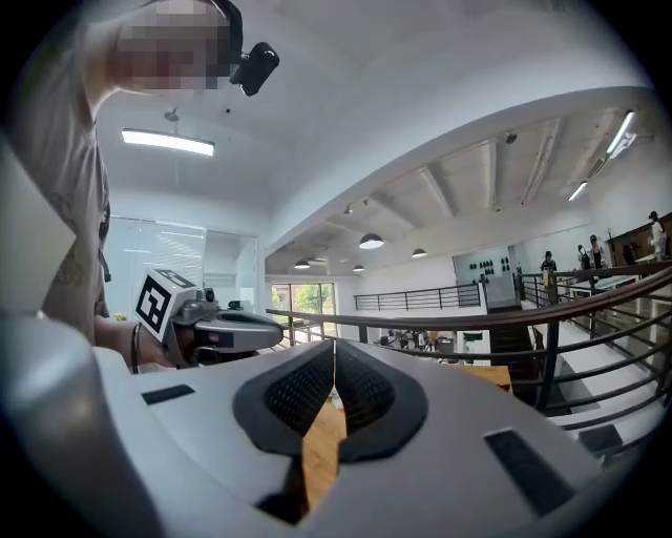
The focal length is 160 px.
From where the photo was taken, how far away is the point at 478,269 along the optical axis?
15.637 ft

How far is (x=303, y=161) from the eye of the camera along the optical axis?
1913 mm

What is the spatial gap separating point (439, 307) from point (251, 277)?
5777 millimetres

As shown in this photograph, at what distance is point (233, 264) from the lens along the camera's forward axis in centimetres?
284.5

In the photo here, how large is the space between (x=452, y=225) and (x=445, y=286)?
7.115ft

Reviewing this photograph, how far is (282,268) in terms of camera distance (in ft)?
17.454

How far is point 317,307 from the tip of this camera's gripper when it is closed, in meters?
7.069

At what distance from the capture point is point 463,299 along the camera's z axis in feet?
15.079

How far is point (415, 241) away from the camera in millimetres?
5611

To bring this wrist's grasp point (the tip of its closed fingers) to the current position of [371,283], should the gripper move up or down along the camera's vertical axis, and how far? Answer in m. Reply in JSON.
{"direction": "down", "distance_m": 0.733}

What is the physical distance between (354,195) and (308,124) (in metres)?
1.467

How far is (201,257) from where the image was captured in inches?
75.69

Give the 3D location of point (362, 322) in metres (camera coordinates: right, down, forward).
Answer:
(0.198, 0.437, 1.171)

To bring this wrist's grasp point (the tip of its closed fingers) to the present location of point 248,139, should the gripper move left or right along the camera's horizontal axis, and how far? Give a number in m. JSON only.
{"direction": "left", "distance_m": 1.306}

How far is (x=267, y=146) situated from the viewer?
6.597 ft

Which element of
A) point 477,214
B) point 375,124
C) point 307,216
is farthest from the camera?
point 477,214

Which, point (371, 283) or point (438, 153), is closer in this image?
point (438, 153)

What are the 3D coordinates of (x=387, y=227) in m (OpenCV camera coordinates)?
(1.739, -1.285, 5.199)

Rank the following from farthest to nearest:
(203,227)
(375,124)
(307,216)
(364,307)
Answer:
(364,307) → (203,227) → (307,216) → (375,124)

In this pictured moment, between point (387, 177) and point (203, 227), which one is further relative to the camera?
point (203, 227)

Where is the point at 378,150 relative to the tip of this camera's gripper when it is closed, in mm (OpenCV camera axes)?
(327, -935, 944)

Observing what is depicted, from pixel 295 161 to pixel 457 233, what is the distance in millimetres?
5514

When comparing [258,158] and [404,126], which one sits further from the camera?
[258,158]

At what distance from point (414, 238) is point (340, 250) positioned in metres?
2.859

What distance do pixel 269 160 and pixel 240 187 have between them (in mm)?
739

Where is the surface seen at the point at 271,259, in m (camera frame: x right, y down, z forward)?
(-2.225, -0.209, 5.164)

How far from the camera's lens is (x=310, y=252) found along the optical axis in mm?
5947
